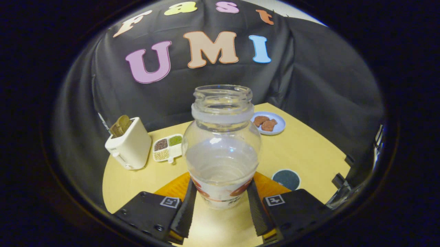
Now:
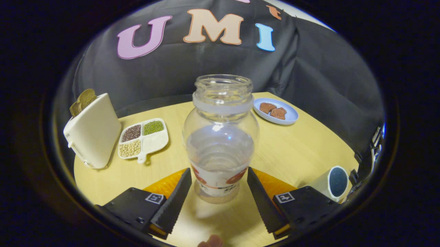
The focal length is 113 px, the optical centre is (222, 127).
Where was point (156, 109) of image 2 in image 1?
[176, 126]
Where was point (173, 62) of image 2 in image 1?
[184, 86]
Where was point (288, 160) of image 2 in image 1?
[265, 161]
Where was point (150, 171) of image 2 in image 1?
[176, 169]
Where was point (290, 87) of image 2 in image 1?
[290, 93]
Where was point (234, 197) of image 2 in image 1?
hidden
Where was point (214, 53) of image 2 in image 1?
[216, 74]
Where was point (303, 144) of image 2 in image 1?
[283, 150]
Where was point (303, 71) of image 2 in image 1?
[302, 77]
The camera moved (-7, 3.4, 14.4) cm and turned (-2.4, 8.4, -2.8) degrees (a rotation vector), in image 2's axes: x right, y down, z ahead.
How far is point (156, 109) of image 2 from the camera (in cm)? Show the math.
Same point in image 1: (176, 126)
Lens distortion: too large to triangulate
Estimated depth ≈ 38.8 cm
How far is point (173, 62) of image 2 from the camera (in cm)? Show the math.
Same point in image 1: (184, 86)
Lens distortion: too large to triangulate
Estimated depth ≈ 41.3 cm
